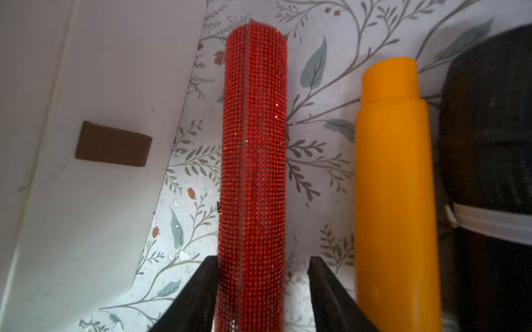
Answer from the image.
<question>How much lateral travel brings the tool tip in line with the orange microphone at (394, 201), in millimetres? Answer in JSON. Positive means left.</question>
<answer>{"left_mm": -57}</answer>
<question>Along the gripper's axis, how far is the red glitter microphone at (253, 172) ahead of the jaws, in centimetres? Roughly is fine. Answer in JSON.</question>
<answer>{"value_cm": 2}</answer>
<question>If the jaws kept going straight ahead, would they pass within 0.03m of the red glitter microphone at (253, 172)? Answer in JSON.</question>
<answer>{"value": false}</answer>
